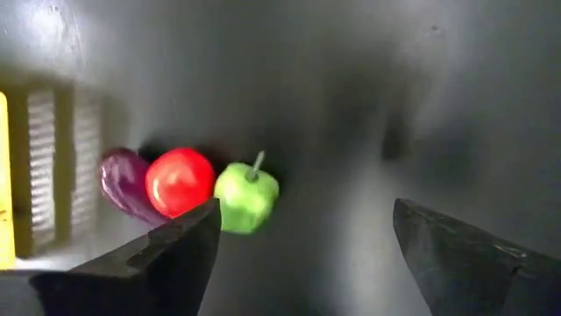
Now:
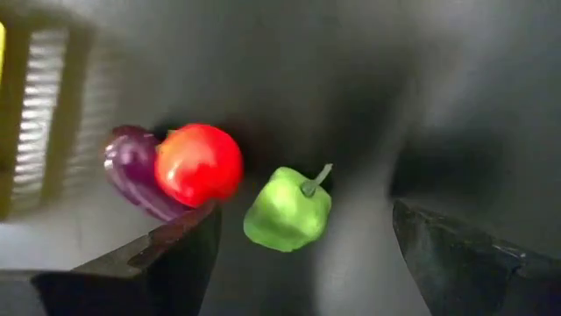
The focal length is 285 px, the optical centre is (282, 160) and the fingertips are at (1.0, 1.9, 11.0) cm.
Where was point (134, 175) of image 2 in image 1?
[127, 190]
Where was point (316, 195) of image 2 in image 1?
[259, 180]
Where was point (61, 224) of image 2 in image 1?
[75, 250]
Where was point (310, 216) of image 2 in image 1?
[256, 197]
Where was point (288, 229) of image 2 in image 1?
[238, 210]
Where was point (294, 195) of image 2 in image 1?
[240, 182]
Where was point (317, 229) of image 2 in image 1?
[263, 206]
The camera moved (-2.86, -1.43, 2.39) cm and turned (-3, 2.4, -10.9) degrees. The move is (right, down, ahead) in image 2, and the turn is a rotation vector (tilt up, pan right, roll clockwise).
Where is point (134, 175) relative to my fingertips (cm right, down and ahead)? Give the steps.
Match in image 1: (127, 190)
Lens distortion: small
Corrected for the turn = (127, 190) rotated by (3, -2.4, 10.9) degrees = (110, 144)
Parallax in y = 144 - 175 = -31 px
Pixels from centre = 144 - 160 = -16 px
Depth = (focal length * move down - pixels from centre * move ahead) / parallax = (285 * (-1.43) - (-16) * 2.39) / (-31) = (-407.55 - (-38.24)) / (-31) = -369.31 / (-31) = 11.9 cm
Right of the camera = (x - centre x) * depth / focal length = (134 - 282) * 11.9 / 285 = -6.2 cm
Down from the camera = (y - centre y) * depth / focal length = (175 - 160) * 11.9 / 285 = 0.6 cm
From the fingertips = (right, down, depth) - fingertips = (-6.2, 0.6, 11.9) - (1.0, 1.9, 11.0) = (-7.2, -1.3, 0.9) cm
Is that point where the fingertips would close? no
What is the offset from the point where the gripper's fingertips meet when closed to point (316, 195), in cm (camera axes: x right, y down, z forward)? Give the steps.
Match in image 1: (259, 180)
Lens distortion: small
Corrected for the turn = (259, 180) rotated by (3, -2.4, 10.9) degrees = (245, 159)
Parallax in x = 245 - 316 = -71 px
Pixels from centre = 245 - 282 = -37 px
Depth = (focal length * move right - pixels from centre * move ahead) / parallax = (285 * (-2.86) - (-37) * 2.39) / (-71) = (-815.1 - (-88.43)) / (-71) = -726.67 / (-71) = 10.2 cm
Right of the camera = (x - centre x) * depth / focal length = (316 - 282) * 10.2 / 285 = 1.2 cm
Down from the camera = (y - centre y) * depth / focal length = (195 - 160) * 10.2 / 285 = 1.3 cm
From the fingertips = (right, down, depth) - fingertips = (1.2, 1.3, 10.2) - (1.0, 1.9, 11.0) = (0.2, -0.6, -0.8) cm
Is that point where the fingertips would close? yes
